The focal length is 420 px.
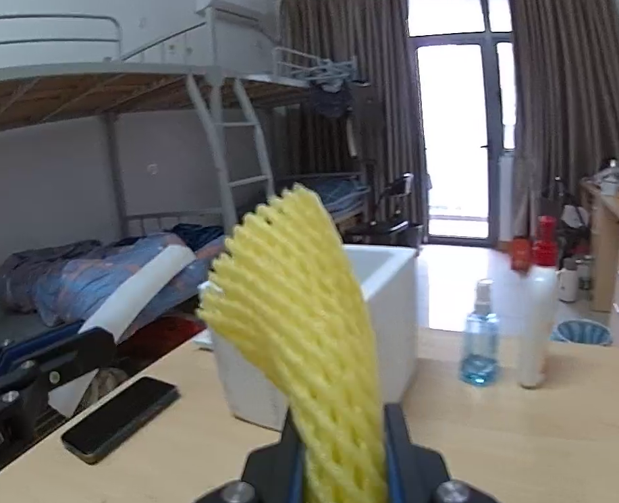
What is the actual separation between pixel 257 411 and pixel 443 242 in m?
3.690

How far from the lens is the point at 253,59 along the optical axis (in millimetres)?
3750

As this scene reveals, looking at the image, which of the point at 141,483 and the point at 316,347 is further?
the point at 141,483

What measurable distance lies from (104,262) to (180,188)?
1697 millimetres

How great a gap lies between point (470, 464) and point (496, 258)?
3.294m

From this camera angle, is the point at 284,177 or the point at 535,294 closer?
the point at 535,294

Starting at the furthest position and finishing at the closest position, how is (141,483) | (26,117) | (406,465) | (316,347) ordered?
(26,117)
(141,483)
(316,347)
(406,465)

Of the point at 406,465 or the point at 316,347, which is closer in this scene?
the point at 406,465

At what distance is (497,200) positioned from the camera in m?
3.516

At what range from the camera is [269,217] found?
5.71 inches

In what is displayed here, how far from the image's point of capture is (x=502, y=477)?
0.296m

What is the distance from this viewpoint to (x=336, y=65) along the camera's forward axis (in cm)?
318.4

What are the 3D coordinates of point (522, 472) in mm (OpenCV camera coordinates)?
(190, 194, 295)

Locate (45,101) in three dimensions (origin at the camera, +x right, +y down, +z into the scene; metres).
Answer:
(-1.286, -0.771, 1.622)

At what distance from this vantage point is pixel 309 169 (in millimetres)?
4179

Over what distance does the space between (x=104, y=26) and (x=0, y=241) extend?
157.4 cm

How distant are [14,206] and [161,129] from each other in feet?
4.239

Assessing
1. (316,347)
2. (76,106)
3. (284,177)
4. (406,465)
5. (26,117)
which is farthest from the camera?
(284,177)

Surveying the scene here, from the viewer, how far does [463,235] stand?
3.749 m

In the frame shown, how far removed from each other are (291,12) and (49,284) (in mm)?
3625

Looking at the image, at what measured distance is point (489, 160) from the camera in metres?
3.467

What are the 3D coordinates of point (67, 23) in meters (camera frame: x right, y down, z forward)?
(-1.591, -1.545, 2.064)

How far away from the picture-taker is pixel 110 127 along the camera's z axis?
2456 millimetres
